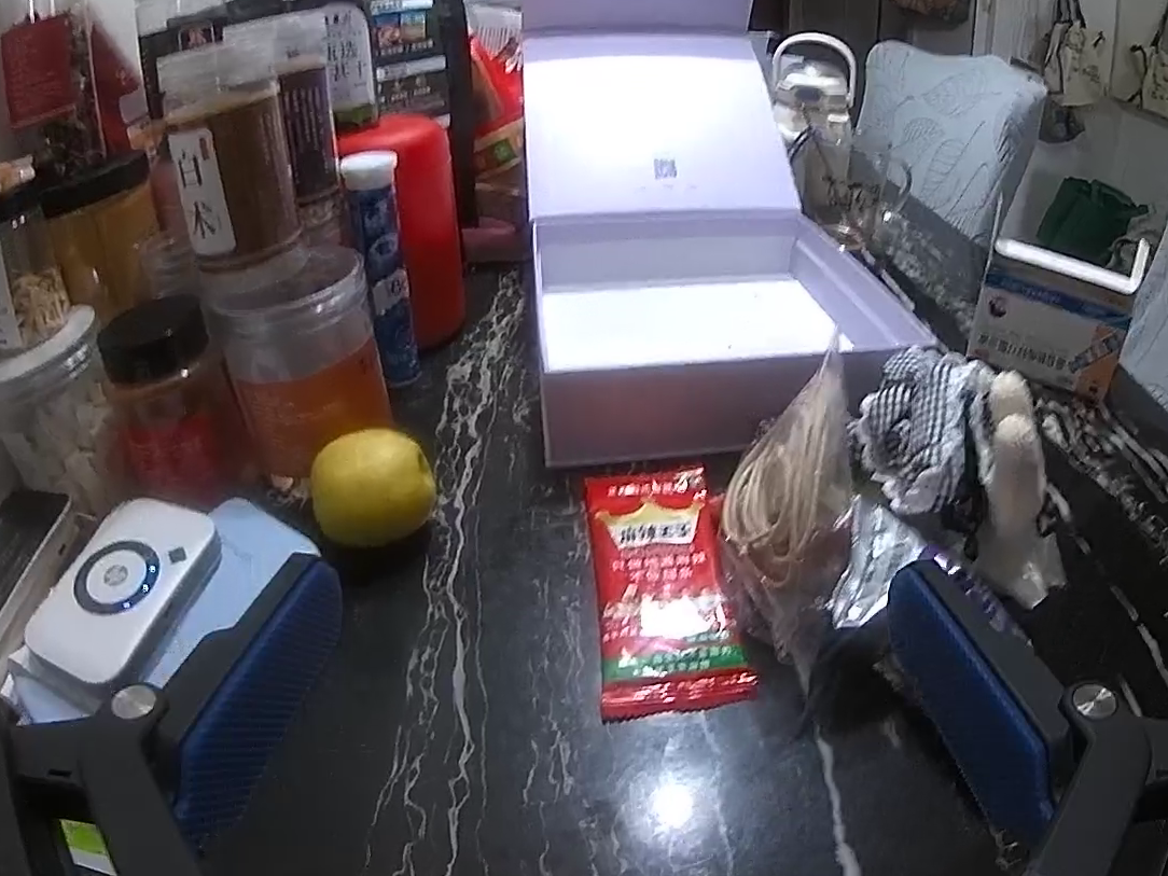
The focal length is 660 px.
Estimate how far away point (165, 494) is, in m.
0.276
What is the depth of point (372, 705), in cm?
22.1
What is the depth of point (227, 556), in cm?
24.4
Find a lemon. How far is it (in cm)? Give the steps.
Position in the image: (374, 487)
Edge pixels: (353, 433), (389, 542)
Apparent span = √((389 - 353)² + (542 - 433)²) = 115 px
Actual span ≈ 5.1 cm
Distance from the camera = focal length · actual span / apparent span = 660 · 5.1 / 115 = 29.3 cm
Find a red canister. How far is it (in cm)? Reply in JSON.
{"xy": [428, 224], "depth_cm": 41.2}
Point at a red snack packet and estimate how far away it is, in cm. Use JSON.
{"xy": [667, 634], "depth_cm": 24.4}
